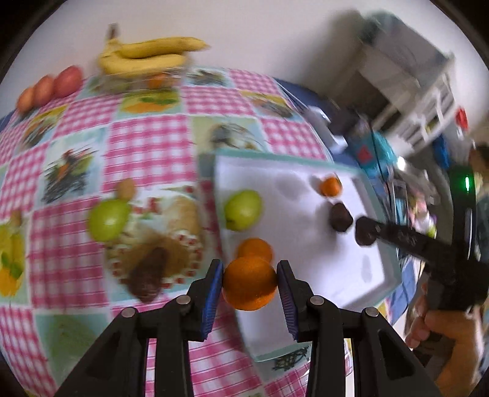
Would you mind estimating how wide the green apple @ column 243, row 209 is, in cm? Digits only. 4
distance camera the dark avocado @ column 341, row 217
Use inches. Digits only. 9
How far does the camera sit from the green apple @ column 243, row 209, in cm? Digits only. 17
